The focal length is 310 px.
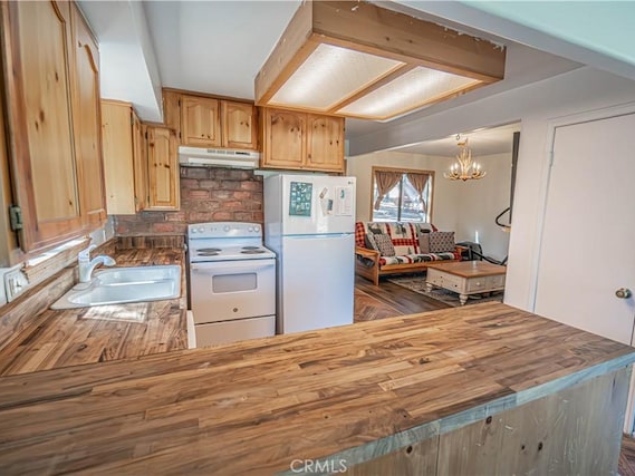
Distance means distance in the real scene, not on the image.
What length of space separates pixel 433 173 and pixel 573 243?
527 cm

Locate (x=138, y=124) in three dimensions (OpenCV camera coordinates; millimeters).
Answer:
(-1396, -891, 2483)

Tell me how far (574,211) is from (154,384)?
2601 millimetres

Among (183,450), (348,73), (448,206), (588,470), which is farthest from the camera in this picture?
(448,206)

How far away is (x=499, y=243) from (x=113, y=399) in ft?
24.1

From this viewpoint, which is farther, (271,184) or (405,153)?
(405,153)

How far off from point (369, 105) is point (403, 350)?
5.28 ft

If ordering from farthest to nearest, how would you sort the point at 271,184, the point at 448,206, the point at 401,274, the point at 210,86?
the point at 448,206, the point at 401,274, the point at 271,184, the point at 210,86

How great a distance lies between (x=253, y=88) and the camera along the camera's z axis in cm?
268

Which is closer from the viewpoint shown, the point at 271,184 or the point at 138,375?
the point at 138,375

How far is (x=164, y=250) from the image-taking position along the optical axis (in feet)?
10.0

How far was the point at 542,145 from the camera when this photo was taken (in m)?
2.28

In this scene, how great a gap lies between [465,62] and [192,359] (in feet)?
5.69

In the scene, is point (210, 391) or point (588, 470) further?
point (588, 470)

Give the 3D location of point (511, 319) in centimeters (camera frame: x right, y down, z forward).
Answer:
(84, 35, 133)

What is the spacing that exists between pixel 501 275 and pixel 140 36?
4.91 meters

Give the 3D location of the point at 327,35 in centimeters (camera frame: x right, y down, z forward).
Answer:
(4, -79, 122)

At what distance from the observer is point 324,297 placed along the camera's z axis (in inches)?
125

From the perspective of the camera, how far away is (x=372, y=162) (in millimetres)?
6381

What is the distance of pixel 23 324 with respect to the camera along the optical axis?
3.95ft

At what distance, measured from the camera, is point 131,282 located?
2.13 meters

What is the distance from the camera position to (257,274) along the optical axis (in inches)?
115

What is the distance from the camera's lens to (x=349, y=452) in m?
0.61
